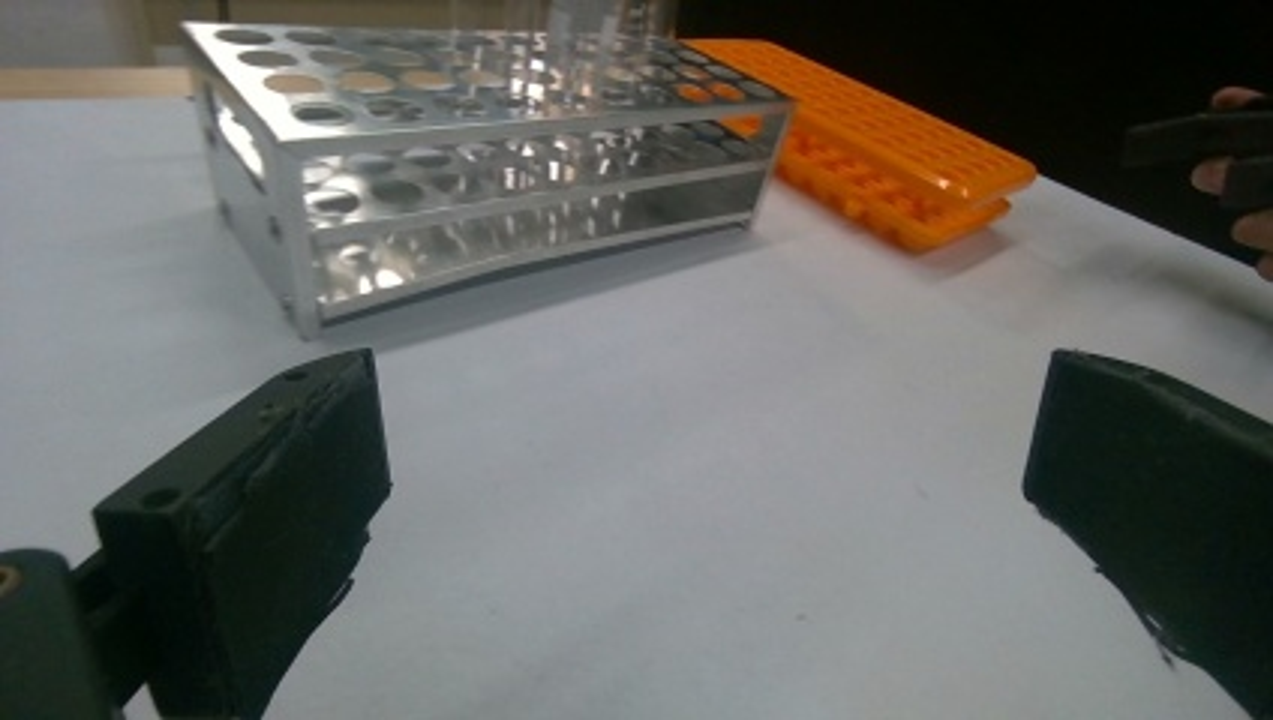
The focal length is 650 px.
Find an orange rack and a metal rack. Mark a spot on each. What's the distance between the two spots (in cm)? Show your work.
Orange rack: pixel (890, 166), depth ≈ 37.6 cm
Metal rack: pixel (403, 145), depth ≈ 20.6 cm
Difference across the image ≈ 22.5 cm
Depth difference = 37.6 − 20.6 = 17.0 cm
Distance = √(difference across the image² + depth difference²) = √(22.5² + 17.0²) = 28.2 cm
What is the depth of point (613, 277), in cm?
30.2
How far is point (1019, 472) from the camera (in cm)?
25.6
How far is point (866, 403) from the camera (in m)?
0.27
